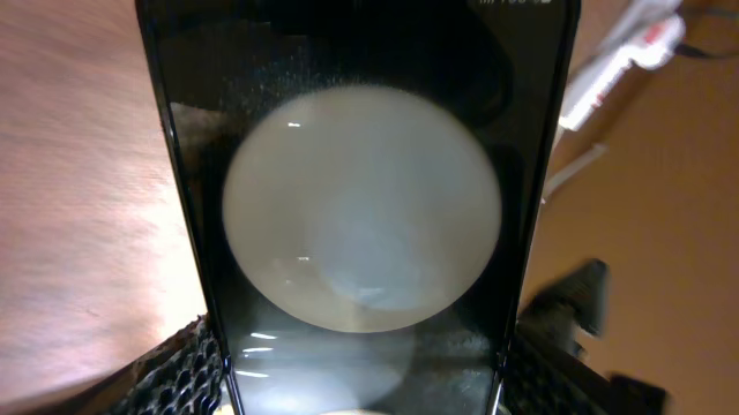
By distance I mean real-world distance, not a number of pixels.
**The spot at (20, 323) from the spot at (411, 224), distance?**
0.209 m

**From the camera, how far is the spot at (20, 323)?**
0.179 m

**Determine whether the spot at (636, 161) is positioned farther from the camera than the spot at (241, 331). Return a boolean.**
True

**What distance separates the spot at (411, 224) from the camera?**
0.080 m

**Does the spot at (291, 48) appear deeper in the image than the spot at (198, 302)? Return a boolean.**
False

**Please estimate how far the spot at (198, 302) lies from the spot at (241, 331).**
0.194 m

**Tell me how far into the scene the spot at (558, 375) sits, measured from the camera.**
0.070 m

